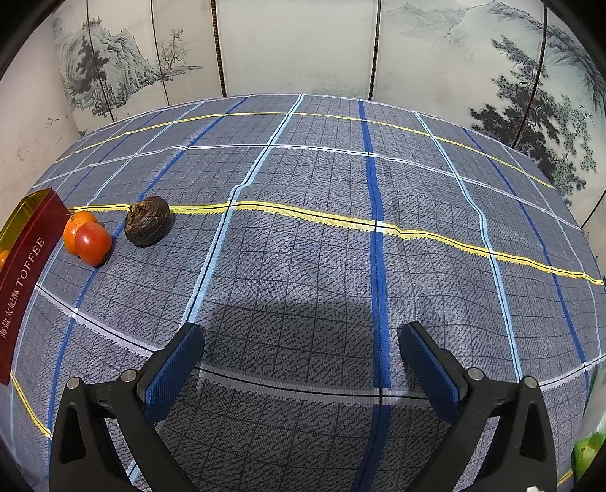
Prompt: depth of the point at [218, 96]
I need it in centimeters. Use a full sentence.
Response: Relative to the camera, the point at [218, 96] sits at a depth of 69 cm.

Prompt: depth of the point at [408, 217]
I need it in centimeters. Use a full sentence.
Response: Relative to the camera, the point at [408, 217] sits at a depth of 16 cm.

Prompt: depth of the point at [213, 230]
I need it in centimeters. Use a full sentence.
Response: Relative to the camera, the point at [213, 230] sits at a depth of 15 cm.

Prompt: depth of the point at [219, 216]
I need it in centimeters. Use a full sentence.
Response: Relative to the camera, the point at [219, 216] sits at a depth of 16 cm.

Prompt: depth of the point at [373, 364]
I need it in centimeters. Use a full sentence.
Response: Relative to the camera, the point at [373, 364] sits at a depth of 10 cm.

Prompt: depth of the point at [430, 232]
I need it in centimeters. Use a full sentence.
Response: Relative to the camera, the point at [430, 232] sits at a depth of 15 cm.

